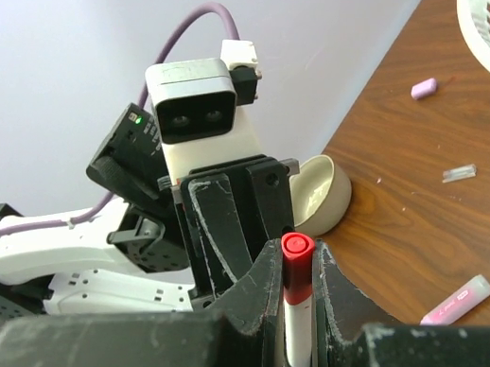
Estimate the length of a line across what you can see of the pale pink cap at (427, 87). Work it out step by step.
Actual span: about 4.5 cm
Edges: (411, 95), (437, 83)
Apparent span = sqrt((437 - 411)^2 + (95 - 83)^2) = 29 px
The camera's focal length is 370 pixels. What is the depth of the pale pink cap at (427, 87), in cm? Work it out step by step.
Distance from the camera = focal length * actual span / apparent span = 370 * 4.5 / 29 = 57.4 cm
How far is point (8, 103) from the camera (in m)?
0.595
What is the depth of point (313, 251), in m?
0.133
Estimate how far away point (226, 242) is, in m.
0.203
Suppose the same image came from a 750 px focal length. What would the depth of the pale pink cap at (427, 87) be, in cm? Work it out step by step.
Distance from the camera = focal length * actual span / apparent span = 750 * 4.5 / 29 = 116.4 cm
